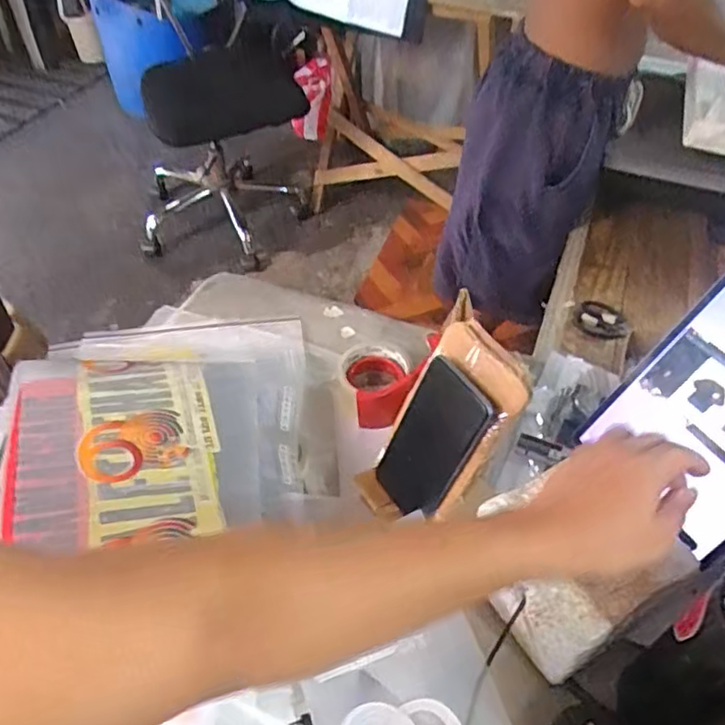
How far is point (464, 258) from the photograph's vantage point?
1.224 m

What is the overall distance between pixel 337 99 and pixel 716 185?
1.910 m

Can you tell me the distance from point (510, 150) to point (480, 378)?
2.136 ft

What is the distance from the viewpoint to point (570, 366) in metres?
0.854

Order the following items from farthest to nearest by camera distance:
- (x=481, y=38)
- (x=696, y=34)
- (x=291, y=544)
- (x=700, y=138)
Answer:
1. (x=481, y=38)
2. (x=700, y=138)
3. (x=696, y=34)
4. (x=291, y=544)

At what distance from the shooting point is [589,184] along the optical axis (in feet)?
3.551

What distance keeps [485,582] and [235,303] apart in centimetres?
64.8

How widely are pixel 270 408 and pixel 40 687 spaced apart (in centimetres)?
52.1

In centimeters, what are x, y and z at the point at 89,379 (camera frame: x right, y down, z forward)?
(-28.6, 1.7, 65.6)

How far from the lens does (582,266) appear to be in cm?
106.2

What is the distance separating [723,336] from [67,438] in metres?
0.635

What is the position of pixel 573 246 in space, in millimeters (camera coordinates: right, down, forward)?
(373, -205, 1105)

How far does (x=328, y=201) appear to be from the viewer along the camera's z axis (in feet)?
8.836

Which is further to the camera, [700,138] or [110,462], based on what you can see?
[700,138]

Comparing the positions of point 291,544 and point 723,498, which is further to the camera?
point 723,498

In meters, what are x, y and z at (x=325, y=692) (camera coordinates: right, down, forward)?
(-0.032, 0.285, 0.541)

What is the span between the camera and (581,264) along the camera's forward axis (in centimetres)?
106.4

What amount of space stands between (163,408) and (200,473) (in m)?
0.088

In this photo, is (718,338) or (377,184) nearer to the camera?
(718,338)

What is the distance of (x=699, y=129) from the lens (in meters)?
0.978

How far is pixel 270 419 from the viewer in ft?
2.417

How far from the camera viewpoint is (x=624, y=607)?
0.518 m

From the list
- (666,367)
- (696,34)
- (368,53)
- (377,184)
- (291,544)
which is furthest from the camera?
(377,184)
